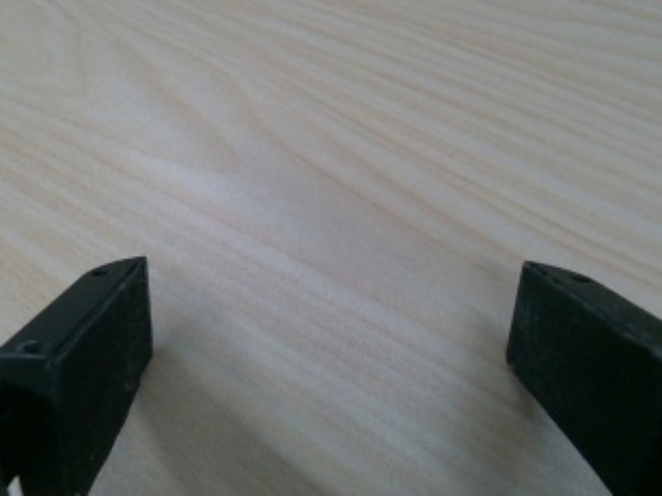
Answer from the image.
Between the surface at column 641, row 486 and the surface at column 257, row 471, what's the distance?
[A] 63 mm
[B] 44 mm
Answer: A
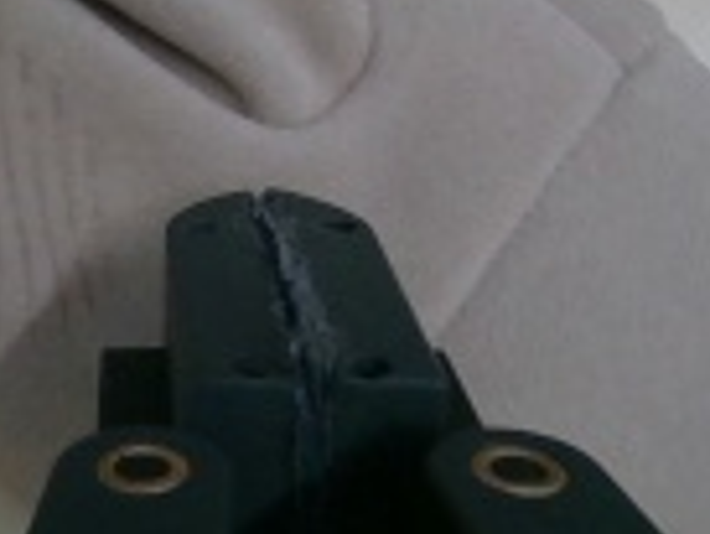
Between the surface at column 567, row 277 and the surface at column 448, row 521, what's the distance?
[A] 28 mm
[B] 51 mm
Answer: B
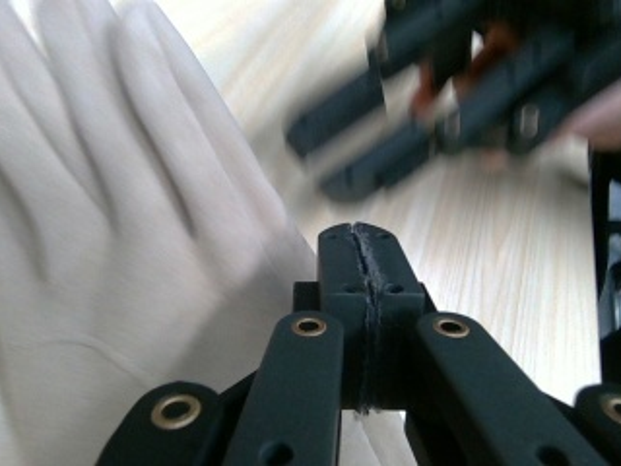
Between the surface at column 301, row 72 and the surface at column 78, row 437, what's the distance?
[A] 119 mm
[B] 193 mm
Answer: B
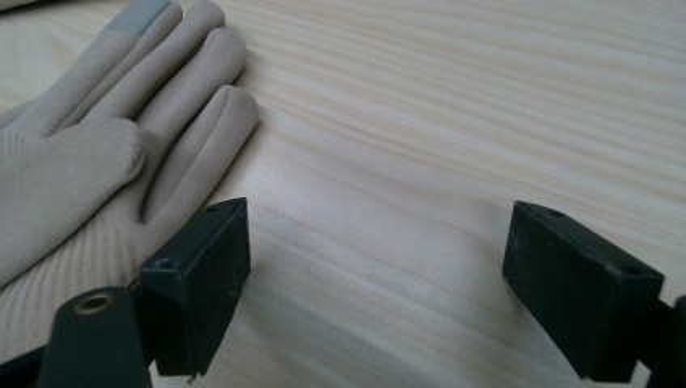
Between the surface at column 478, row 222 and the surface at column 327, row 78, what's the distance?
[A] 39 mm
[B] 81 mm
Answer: B
